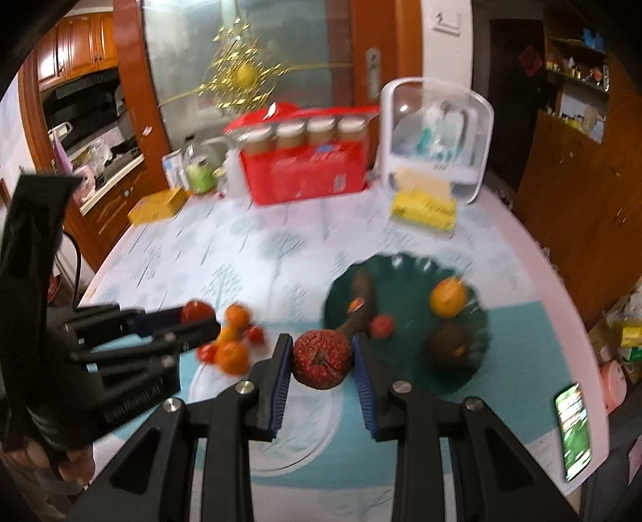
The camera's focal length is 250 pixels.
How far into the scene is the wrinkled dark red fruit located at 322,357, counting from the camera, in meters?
That's 0.104 meters.

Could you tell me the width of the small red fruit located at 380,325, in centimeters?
Somewhere near 3.4 centimeters.

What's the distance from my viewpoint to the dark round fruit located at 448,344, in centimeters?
23.5 centimeters from the camera.

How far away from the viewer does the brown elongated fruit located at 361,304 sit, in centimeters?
Maybe 31.1 centimeters.

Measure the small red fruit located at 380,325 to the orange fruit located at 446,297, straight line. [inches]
They're about 3.9 inches apart.

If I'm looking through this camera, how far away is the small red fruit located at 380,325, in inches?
11.7 inches from the camera.

